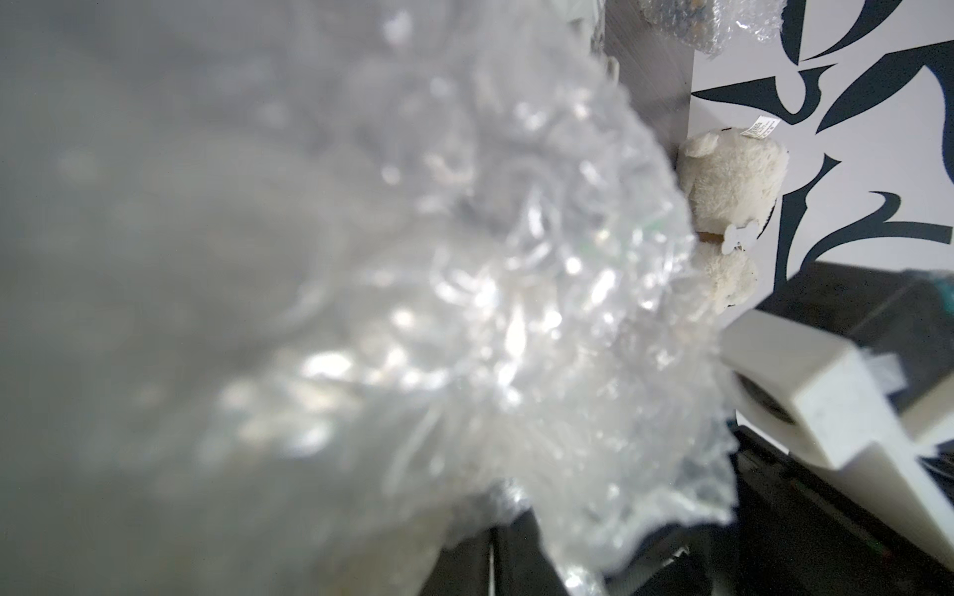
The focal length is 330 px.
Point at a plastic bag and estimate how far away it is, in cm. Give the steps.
Location: (703, 23)
Endpoints: (658, 27), (780, 27)
Size in the image = 780 - 658 = 122 px
Real size ≈ 9.9 cm
Depth = focal length * real size / size in the image = 330 * 9.9 / 122 = 26.8 cm
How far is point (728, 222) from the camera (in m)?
0.41
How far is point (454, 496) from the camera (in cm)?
8.0
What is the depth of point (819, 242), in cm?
48.9
